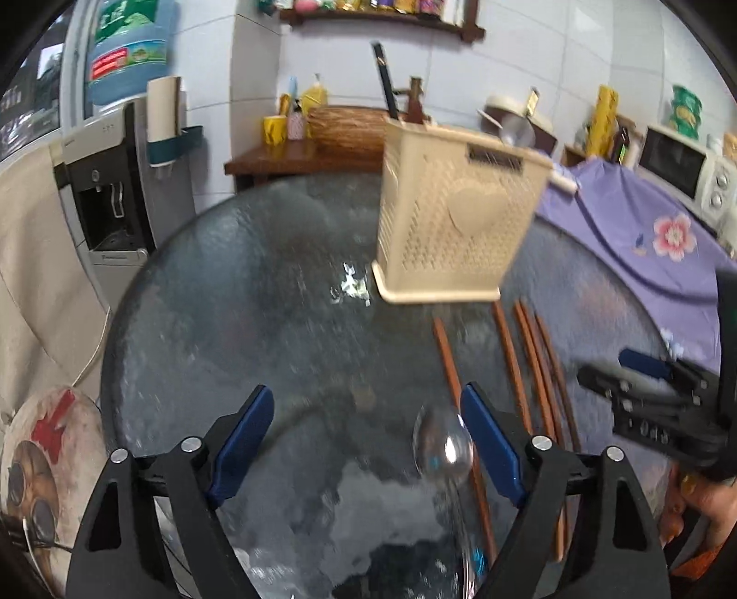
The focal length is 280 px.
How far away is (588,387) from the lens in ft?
0.504

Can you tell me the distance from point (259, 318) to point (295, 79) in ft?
3.597

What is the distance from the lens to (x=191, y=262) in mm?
291

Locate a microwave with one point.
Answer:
(687, 170)

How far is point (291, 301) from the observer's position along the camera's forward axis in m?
0.255

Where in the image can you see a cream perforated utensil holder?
[454, 226]

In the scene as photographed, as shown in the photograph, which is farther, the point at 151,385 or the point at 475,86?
the point at 475,86

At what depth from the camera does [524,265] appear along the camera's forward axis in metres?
0.355

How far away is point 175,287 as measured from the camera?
25.4 cm

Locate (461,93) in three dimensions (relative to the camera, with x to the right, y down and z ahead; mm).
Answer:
(371, -834, 876)

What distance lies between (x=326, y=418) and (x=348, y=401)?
2.0 cm

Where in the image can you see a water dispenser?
(115, 184)

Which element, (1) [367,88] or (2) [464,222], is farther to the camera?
(1) [367,88]

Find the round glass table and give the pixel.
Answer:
(258, 295)

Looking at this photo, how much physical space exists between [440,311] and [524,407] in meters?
0.119

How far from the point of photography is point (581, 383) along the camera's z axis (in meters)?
0.160

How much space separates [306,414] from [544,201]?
82.3cm

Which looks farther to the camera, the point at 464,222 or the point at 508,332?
the point at 508,332

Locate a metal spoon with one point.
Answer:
[445, 445]

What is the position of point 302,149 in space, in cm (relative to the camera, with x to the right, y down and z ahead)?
(-20.5, -47.0, 78.4)

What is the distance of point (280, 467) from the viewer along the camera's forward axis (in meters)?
0.141

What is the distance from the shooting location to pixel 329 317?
0.797 feet
